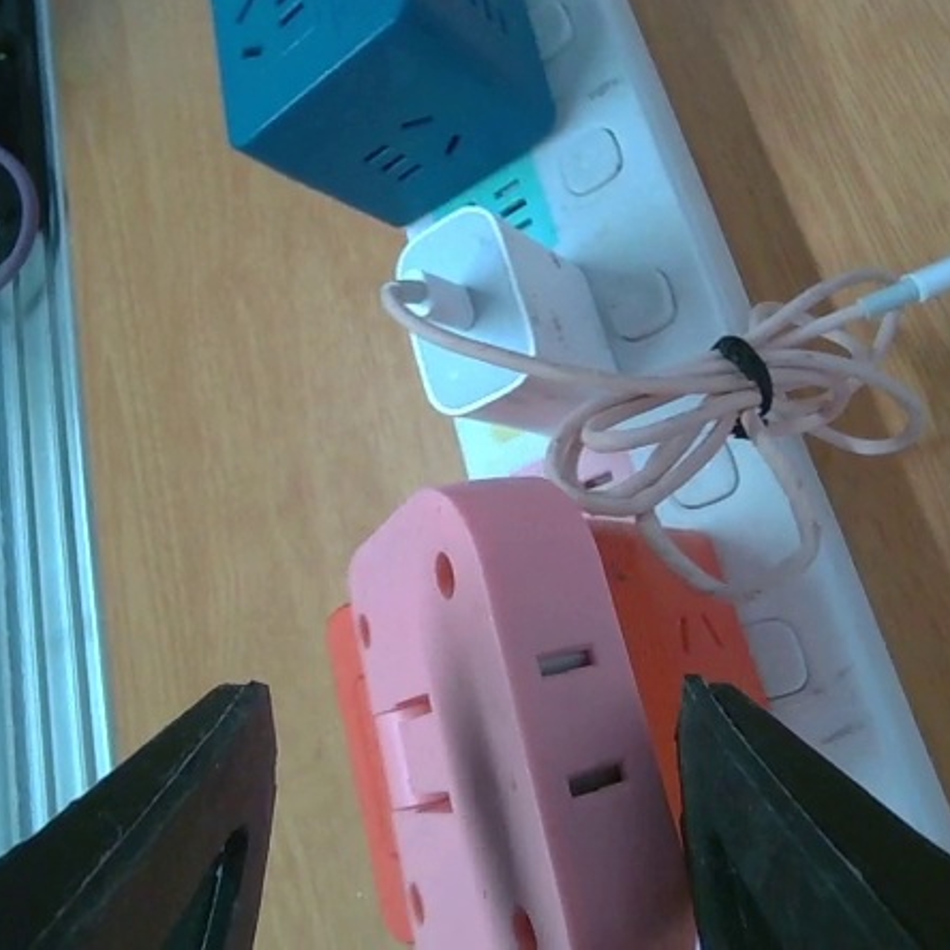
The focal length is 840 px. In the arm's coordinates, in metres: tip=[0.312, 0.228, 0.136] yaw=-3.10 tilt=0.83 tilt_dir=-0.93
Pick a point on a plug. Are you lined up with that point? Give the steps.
Plug: at (471, 270)
Where the gripper would land if lowered vertically: (481, 727)
Gap right in the image ≈ -0.035 m
Gap up in the image ≈ 0.082 m
Image right, in the arm's axes = (cos(yaw), sin(yaw)) = (cos(-3.10), sin(-3.10)) = (-0.999, -0.042)
Image up, in the arm's axes = (-sin(yaw), cos(yaw)) = (0.042, -0.999)
Move = gap right × image right + gap up × image up = -0.035 × (-0.999, -0.042) + 0.082 × (0.042, -0.999) = (0.038, -0.080) m
Target = tip + move = (0.312, 0.228) + (0.038, -0.080) = (0.350, 0.148) m
Length of the move = √(0.038² + (-0.080)²) = 0.089 m
Lined up (within 0.02 m)? 0.089 ≥ 0.02, so no
